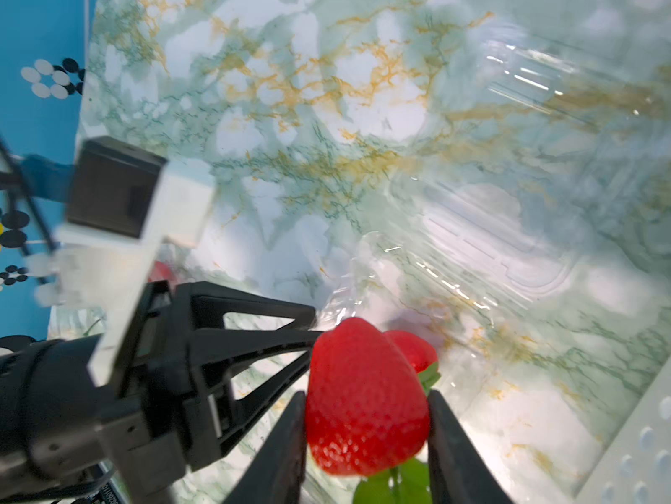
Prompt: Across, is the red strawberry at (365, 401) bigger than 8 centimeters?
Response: Nope

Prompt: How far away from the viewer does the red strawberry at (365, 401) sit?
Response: 8.0 centimeters

